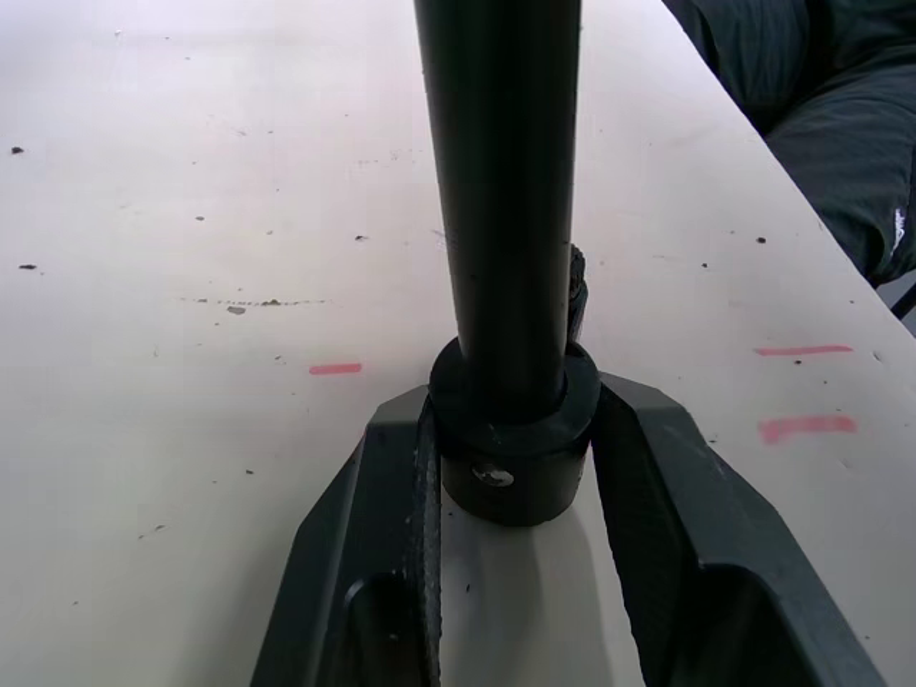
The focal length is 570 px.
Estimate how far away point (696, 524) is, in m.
0.061
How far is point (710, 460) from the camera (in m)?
0.068
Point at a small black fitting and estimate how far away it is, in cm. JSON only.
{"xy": [507, 473], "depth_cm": 8.3}
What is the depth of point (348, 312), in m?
0.132
